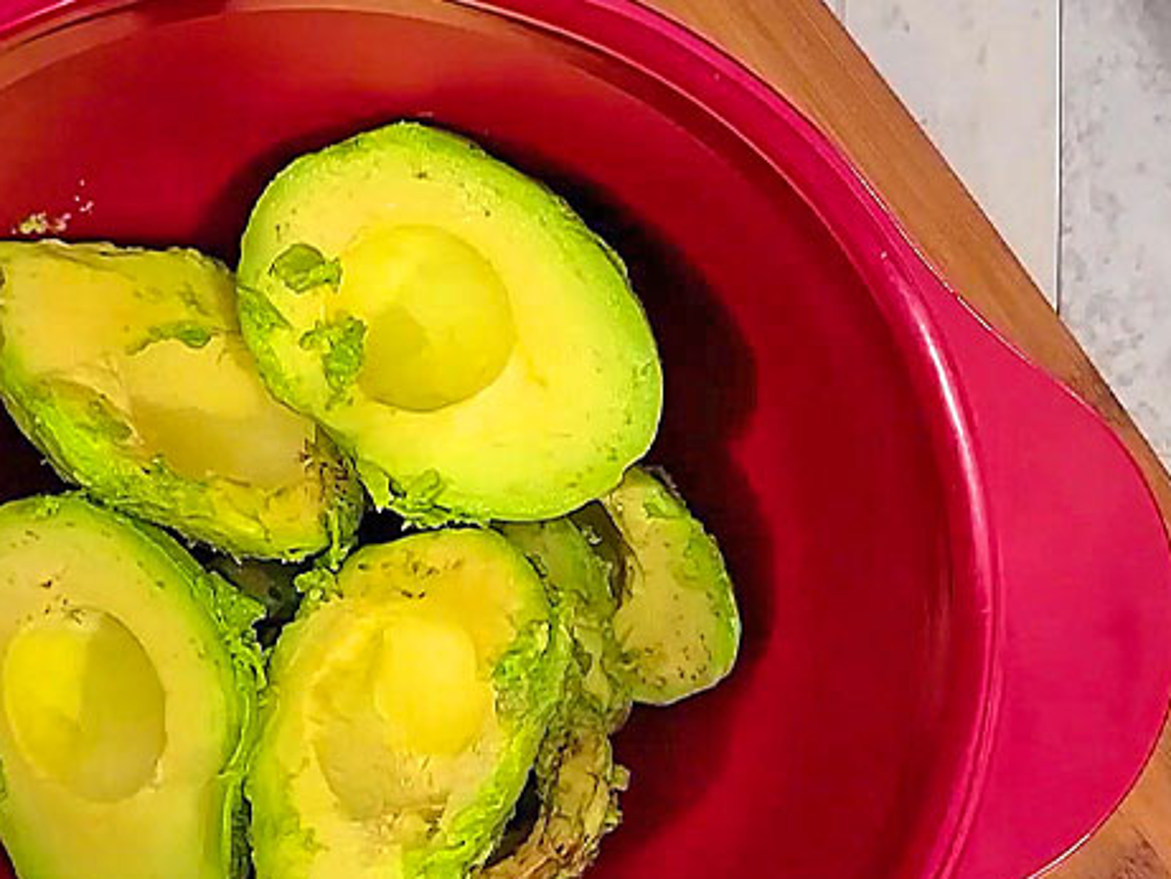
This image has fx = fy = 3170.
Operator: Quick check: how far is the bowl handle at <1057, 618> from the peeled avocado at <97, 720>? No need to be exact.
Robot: around 187 mm
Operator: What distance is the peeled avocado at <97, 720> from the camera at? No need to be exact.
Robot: around 615 mm
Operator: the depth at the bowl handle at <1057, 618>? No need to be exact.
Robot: around 611 mm
